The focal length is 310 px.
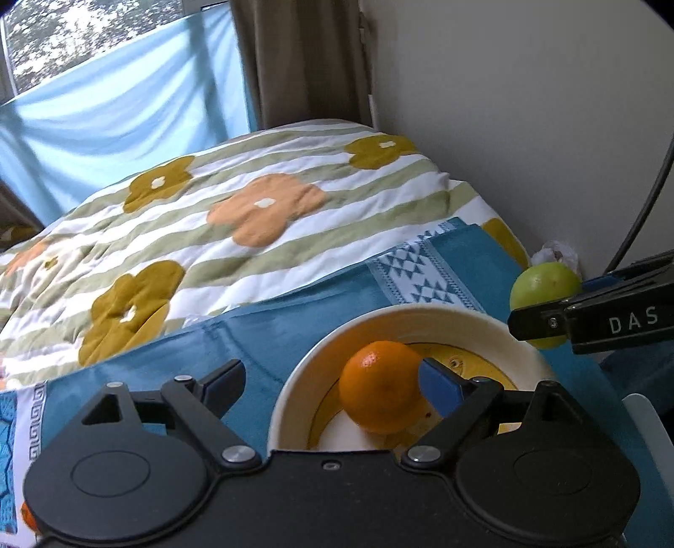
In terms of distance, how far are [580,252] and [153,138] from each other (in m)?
1.631

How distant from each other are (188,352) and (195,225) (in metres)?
0.539

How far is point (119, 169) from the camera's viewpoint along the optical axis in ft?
3.699

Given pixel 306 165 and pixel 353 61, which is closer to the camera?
pixel 306 165

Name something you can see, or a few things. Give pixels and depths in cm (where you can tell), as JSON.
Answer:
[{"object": "orange", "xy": [379, 386], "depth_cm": 17.7}, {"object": "white bowl", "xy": [442, 316], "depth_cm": 22.7}, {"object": "blue cloth", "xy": [261, 337], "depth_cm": 26.4}, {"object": "black cable", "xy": [651, 202]}]

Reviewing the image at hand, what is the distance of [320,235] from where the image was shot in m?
0.656

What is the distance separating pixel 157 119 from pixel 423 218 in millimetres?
1223

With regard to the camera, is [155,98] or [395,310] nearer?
[395,310]

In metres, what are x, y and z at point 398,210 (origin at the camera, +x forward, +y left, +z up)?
(0.665, -0.147, 0.180)

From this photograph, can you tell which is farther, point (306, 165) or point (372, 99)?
point (372, 99)

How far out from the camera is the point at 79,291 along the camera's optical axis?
620 mm

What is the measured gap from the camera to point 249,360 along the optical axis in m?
0.249

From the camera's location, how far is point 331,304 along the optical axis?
284 millimetres

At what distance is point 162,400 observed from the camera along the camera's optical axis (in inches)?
3.44

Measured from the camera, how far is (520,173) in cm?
70.5

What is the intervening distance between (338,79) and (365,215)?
0.890 meters

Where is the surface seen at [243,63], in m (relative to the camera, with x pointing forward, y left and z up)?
(1.007, 0.361, 0.942)

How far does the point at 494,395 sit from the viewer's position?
86 millimetres
